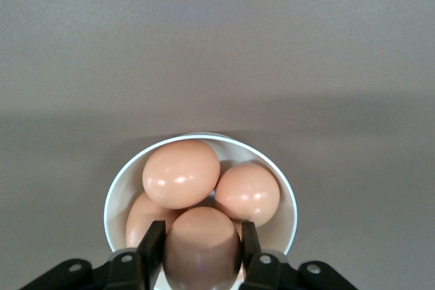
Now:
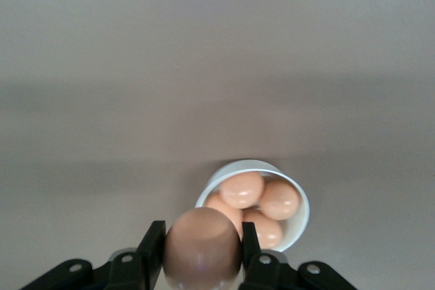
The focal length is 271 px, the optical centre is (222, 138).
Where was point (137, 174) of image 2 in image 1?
[31, 163]
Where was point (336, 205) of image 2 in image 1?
[343, 207]
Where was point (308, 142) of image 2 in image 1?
[292, 105]
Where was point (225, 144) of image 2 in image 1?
[161, 110]
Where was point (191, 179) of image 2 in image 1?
[115, 170]
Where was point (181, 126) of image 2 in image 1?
[89, 83]
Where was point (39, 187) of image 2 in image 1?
out of view
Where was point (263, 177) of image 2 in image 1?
[219, 159]
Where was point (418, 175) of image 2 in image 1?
out of view
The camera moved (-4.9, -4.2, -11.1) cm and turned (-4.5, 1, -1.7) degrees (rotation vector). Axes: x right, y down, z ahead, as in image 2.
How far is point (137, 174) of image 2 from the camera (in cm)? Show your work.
Match in image 1: (31, 163)
Lens distortion: small
Corrected for the turn = (31, 163) rotated by (4.5, -1, 1.7) degrees = (24, 136)
Shift in x = 24 - 137 = -113 px
Pixels from centre = 24 - 222 = -198 px
Depth = (focal length * move right - pixels from centre * move ahead) / shift = (271 * (-4.9) - (-198) * (-11.1)) / (-113) = (-1327.9 - 2197.8) / (-113) = -3525.7 / (-113) = 31.2 cm
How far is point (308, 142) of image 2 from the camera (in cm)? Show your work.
Match in image 1: (292, 105)
Lens distortion: small
Corrected for the turn = (292, 105) rotated by (4.5, -1, 1.7) degrees = (289, 85)
Shift in y = 85 - 142 = -57 px
Pixels from centre = 85 - 138 = -53 px
Depth = (focal length * move down - pixels from centre * move ahead) / shift = (271 * (-4.2) - (-53) * (-11.1)) / (-57) = (-1138.2 - 588.3) / (-57) = -1726.5 / (-57) = 30.3 cm
